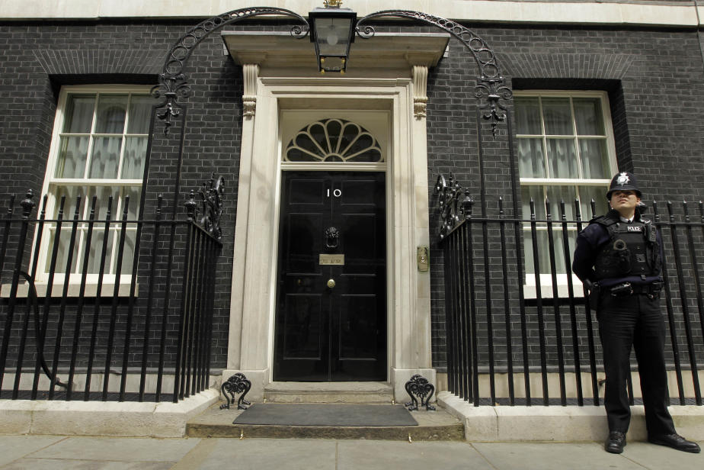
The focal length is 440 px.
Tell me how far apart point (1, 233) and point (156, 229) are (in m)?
2.51

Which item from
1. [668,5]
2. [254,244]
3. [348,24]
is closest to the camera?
[348,24]

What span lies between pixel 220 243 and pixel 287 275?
33.5 inches

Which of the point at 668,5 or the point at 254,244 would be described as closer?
the point at 254,244

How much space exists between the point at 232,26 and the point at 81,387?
15.3 ft

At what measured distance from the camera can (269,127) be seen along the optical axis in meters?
5.19

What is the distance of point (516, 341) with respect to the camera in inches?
192

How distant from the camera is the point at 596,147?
574 centimetres

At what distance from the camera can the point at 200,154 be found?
524 cm

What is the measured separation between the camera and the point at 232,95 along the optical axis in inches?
213

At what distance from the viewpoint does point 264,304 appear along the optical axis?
4.84 metres

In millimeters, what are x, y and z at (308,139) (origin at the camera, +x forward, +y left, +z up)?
(5634, 567, 1233)

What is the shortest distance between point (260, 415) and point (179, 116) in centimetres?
359

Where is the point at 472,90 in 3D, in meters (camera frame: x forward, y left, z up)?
(5.52, -1.52, 1.82)

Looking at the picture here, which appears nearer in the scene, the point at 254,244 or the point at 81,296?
the point at 81,296

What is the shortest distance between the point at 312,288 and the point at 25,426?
2.85 metres

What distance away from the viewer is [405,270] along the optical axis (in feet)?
15.8

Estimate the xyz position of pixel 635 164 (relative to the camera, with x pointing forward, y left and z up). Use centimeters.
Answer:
(534, -343, 85)

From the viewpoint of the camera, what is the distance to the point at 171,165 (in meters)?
5.23

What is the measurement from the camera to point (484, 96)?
5.43 m

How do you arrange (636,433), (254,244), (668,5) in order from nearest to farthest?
(636,433), (254,244), (668,5)

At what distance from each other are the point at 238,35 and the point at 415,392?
4389mm

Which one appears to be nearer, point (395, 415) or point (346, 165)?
point (395, 415)
